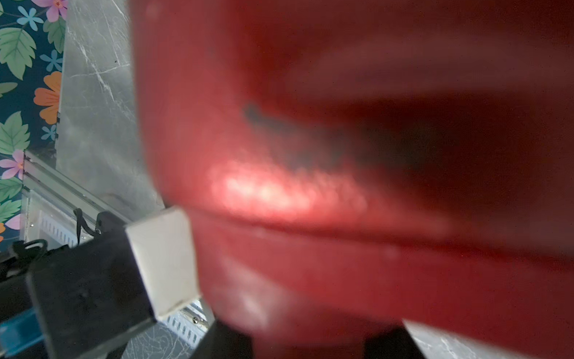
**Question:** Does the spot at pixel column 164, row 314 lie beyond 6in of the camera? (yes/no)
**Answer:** no

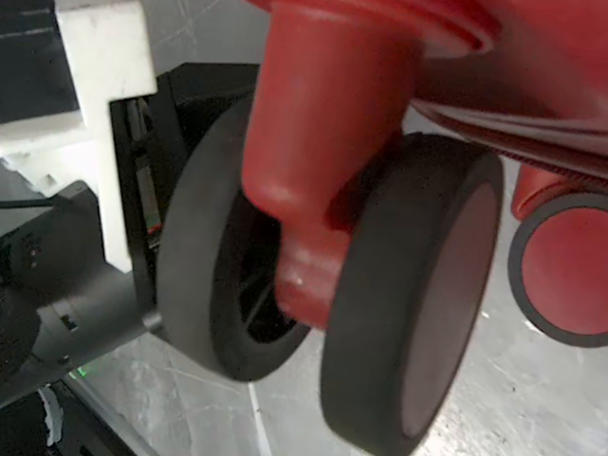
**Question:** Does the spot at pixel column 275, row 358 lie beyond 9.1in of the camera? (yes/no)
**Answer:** no

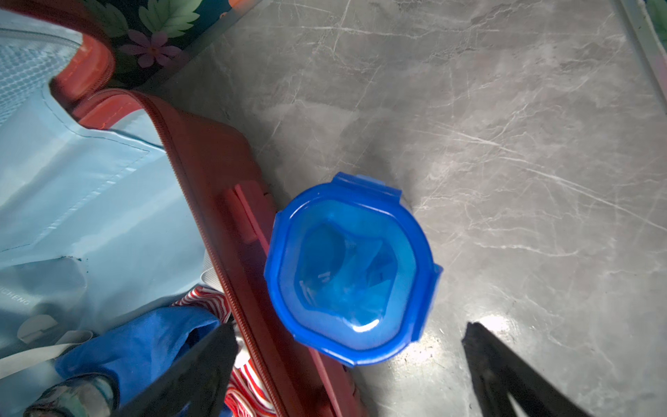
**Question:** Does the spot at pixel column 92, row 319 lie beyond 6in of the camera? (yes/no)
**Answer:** yes

